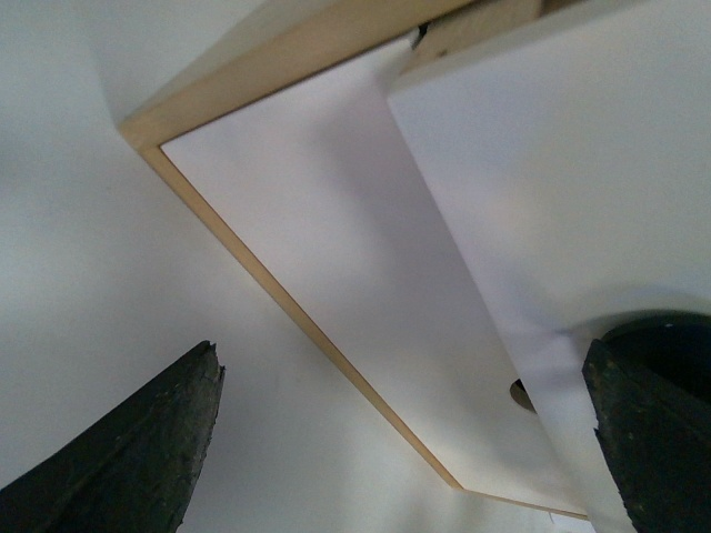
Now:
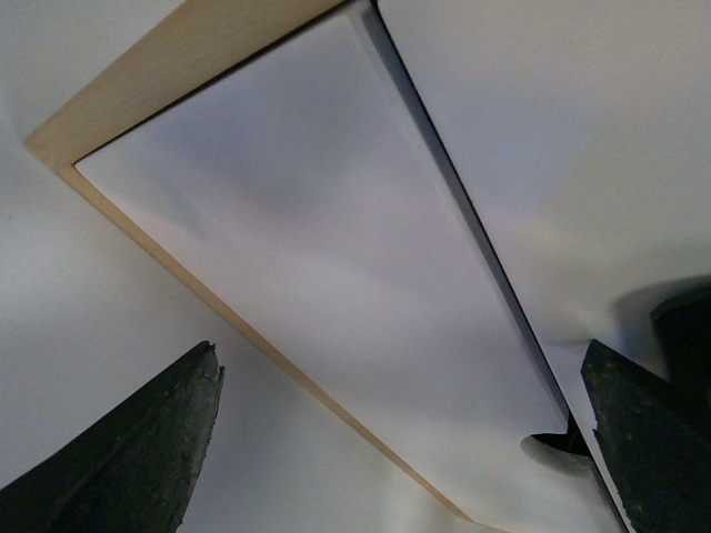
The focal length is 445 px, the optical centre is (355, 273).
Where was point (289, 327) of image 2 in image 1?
[321, 287]
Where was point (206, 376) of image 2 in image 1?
on the gripper
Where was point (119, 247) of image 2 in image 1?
[182, 217]
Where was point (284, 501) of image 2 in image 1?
[306, 447]
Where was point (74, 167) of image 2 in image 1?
[160, 148]
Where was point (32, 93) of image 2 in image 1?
[122, 88]
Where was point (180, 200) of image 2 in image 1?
[250, 175]
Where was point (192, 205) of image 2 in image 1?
[260, 179]
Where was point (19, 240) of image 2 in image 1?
[112, 206]
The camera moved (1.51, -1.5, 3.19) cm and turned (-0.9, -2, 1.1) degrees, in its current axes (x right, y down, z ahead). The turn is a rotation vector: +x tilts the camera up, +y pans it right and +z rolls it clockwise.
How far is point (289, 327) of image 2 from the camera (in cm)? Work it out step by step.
Same point in image 1: (321, 287)
Lens distortion: small
With the camera's turn undone = (321, 287) rotated by (0.9, 2, -1.1) degrees = (337, 280)
Parallax in x = 337 - 289 = 48 px
Pixels from centre = 337 - 355 = -18 px
Depth = (focal length * move right - pixels from centre * move ahead) / parallax = (445 * 1.51 - (-18) * 3.19) / 48 = (671.95 - (-57.42)) / 48 = 729.37 / 48 = 15.2 cm
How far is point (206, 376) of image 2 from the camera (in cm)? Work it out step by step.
Same point in image 1: it moves with the camera, so can't triangulate
Depth ≈ 9.1 cm
